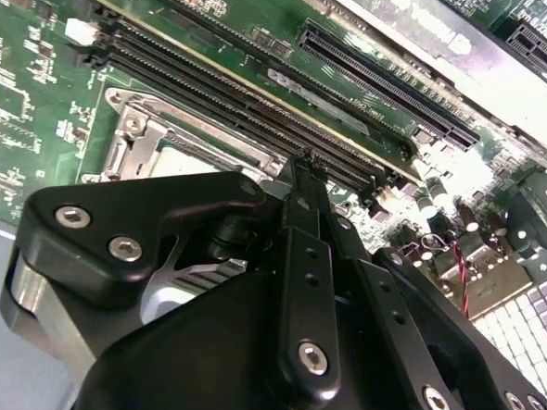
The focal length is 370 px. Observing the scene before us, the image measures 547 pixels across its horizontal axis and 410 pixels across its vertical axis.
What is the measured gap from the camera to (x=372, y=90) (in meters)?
0.15

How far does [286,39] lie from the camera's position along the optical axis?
5.74 inches

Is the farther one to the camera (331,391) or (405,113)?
(405,113)

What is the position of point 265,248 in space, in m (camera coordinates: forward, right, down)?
(0.109, -0.002, 0.013)

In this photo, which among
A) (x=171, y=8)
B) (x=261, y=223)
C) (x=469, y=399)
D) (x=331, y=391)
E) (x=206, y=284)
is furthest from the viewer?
(x=206, y=284)

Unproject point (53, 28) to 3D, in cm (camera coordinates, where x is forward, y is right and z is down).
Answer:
(14.9, -9.1, -7.3)

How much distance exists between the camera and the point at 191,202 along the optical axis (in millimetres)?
93

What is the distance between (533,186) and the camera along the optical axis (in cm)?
17.5

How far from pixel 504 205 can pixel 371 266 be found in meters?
0.13

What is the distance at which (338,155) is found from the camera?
173 millimetres

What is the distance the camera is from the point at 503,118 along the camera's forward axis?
88mm

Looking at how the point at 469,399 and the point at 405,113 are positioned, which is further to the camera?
the point at 405,113

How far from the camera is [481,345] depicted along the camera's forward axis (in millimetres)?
90

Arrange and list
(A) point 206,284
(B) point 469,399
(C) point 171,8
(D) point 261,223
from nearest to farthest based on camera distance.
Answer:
1. (B) point 469,399
2. (D) point 261,223
3. (C) point 171,8
4. (A) point 206,284

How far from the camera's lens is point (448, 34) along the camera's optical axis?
7.7 centimetres

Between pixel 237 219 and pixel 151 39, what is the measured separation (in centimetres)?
9.2

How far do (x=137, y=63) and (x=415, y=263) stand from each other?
174mm

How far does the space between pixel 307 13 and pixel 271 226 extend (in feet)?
0.28

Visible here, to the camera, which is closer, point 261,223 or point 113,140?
point 261,223

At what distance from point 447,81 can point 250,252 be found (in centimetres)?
7.0

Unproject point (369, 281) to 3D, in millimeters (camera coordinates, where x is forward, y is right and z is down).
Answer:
(92, 24, 19)

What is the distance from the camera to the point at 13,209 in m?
0.22

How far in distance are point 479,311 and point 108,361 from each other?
19.5 cm
